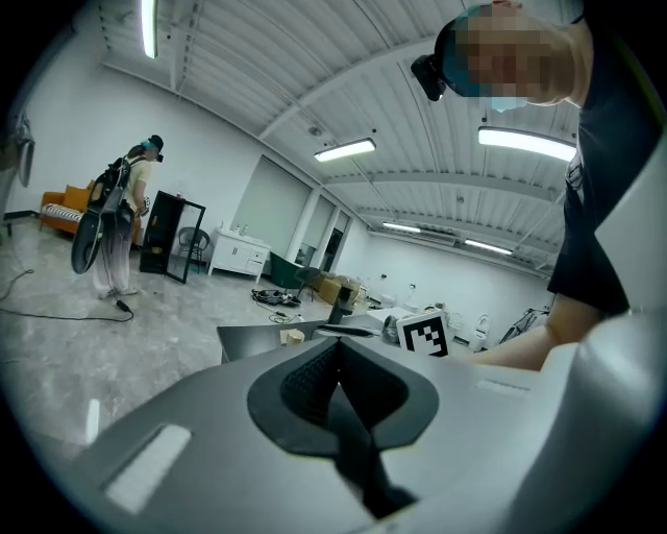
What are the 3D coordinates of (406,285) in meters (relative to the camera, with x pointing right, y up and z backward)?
(2.205, -0.668, -4.532)

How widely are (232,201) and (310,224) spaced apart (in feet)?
6.844

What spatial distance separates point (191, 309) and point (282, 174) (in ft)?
10.451

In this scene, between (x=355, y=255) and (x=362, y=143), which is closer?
(x=362, y=143)

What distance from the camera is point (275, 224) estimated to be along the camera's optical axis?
347.2 centimetres

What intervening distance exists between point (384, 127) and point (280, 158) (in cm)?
230.9

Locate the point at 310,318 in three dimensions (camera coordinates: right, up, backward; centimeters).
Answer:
(-38.6, -85.9, -234.8)

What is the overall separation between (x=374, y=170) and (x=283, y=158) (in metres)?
1.984

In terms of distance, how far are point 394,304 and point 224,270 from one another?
463.4cm

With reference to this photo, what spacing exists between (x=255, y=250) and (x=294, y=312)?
1.376 m

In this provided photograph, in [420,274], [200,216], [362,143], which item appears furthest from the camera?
[420,274]

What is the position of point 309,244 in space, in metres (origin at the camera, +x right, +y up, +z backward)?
(-0.736, 0.539, -4.411)

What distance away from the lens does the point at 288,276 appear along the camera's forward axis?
321.8cm

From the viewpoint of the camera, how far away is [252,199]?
2897mm

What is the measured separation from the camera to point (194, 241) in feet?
5.096

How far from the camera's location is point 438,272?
4.084 metres

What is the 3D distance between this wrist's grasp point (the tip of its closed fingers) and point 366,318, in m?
0.829

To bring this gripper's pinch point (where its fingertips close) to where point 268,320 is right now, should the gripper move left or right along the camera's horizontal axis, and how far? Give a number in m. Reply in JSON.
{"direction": "left", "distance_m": 0.834}

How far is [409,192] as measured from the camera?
9.909ft

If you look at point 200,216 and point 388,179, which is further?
point 388,179

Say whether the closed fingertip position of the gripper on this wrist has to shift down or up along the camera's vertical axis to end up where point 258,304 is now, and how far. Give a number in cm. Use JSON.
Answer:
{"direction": "down", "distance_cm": 53.8}

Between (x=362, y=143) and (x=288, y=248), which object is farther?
(x=288, y=248)

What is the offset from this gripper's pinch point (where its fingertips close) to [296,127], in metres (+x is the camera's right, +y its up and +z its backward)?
(-0.660, 2.364, -2.029)

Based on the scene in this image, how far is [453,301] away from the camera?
3.755 meters

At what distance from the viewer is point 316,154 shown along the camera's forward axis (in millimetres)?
2332

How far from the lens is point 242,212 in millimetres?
2818

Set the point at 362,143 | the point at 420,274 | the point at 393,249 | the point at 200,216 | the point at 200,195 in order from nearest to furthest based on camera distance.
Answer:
1. the point at 200,216
2. the point at 362,143
3. the point at 200,195
4. the point at 420,274
5. the point at 393,249
